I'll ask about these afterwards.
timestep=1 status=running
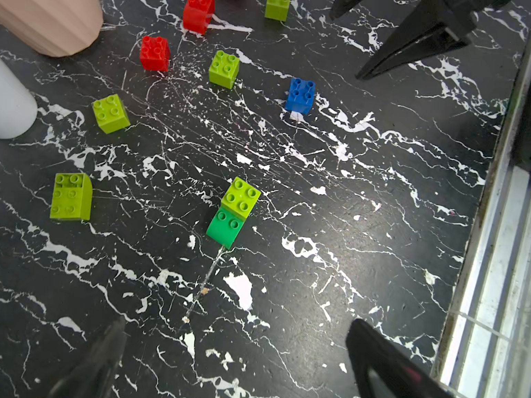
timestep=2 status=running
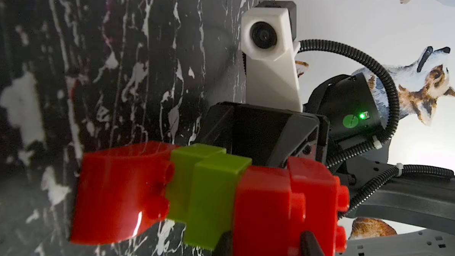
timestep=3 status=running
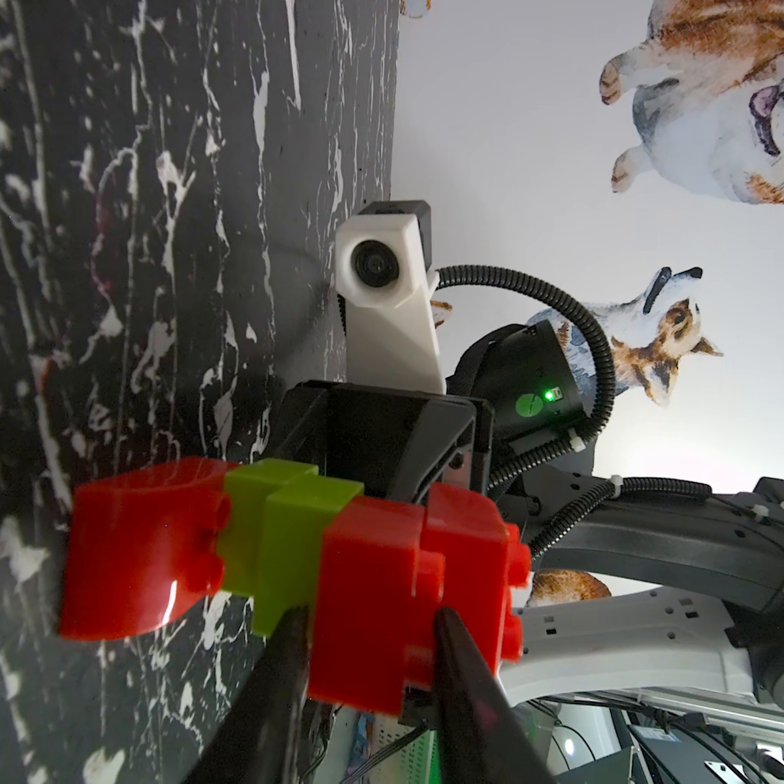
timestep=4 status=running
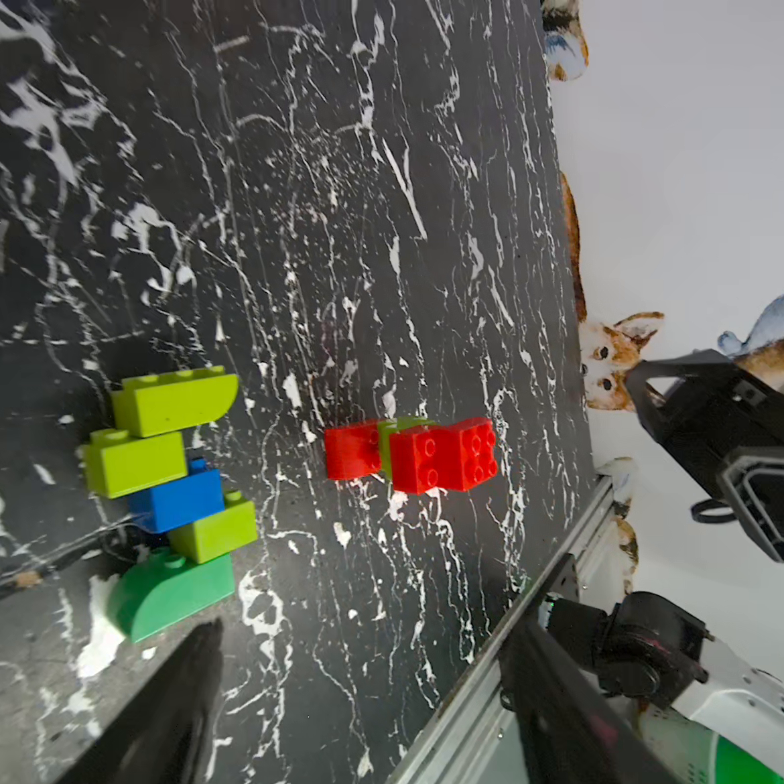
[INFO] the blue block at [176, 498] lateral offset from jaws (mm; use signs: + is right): -83
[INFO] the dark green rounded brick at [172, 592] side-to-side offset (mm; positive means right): -83
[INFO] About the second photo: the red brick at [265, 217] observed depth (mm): 88
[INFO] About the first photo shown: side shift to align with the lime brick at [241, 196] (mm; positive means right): 4
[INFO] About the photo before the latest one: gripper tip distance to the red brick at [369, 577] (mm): 17
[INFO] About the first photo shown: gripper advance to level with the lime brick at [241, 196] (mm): 155
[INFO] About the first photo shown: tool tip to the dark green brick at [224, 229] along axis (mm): 151
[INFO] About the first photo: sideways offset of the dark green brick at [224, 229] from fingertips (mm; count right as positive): -15
